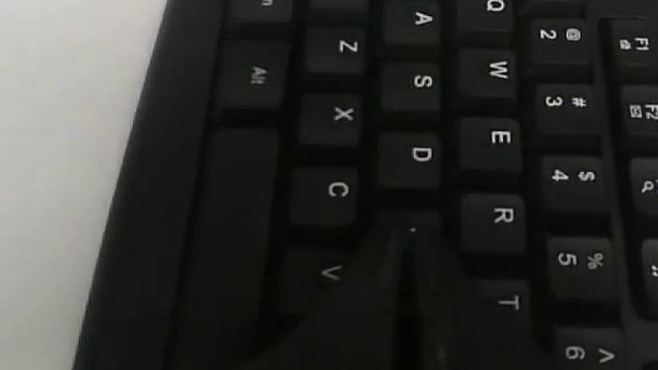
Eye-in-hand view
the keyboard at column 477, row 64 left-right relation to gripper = right
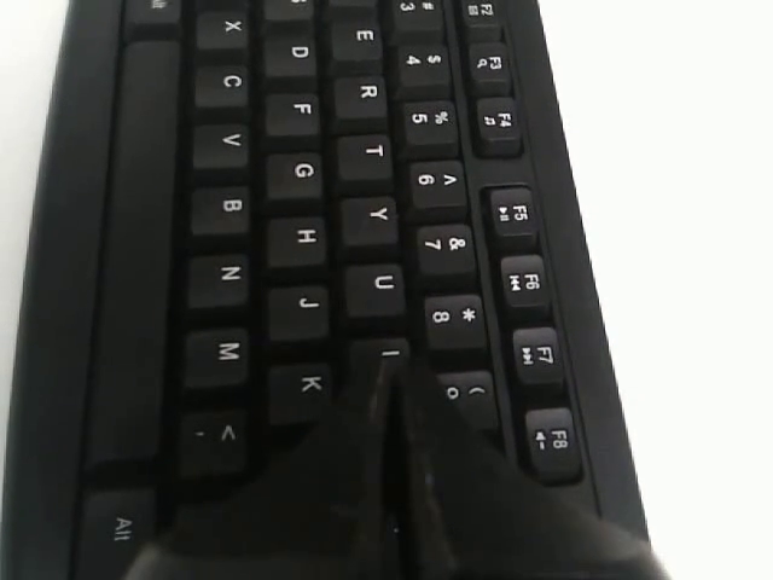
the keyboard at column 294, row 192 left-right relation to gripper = left
